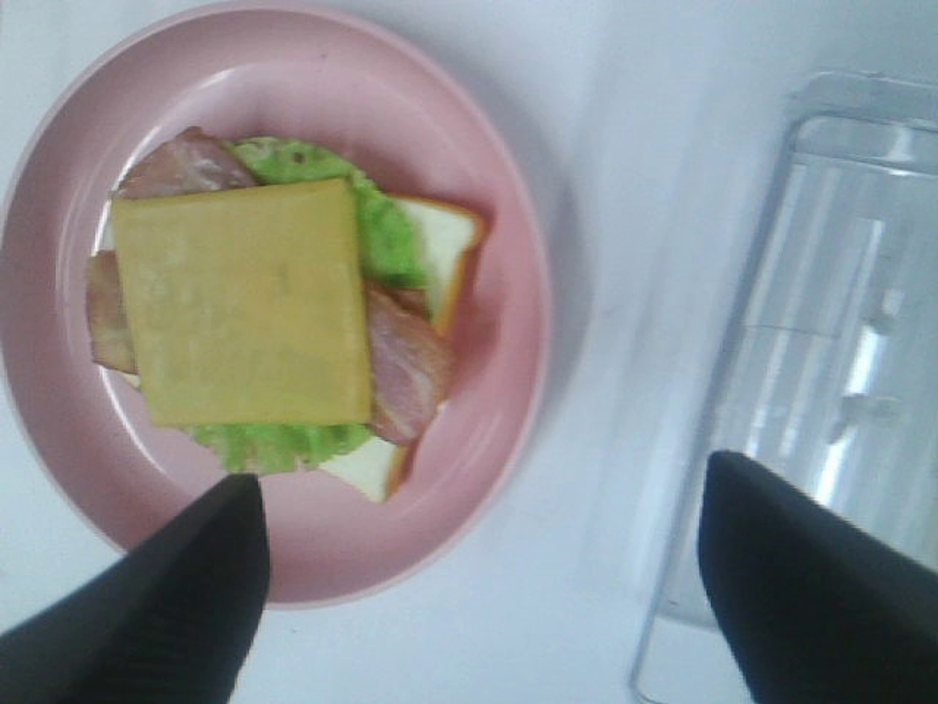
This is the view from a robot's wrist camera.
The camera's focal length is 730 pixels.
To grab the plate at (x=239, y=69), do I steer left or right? Left, no doubt.
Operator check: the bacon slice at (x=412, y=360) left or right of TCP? Going by the photo, left.
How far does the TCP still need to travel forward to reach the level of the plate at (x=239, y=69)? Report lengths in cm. I'd say 17.4 cm.
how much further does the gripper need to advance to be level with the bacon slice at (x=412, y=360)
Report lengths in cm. The bacon slice at (x=412, y=360): 11.5 cm.
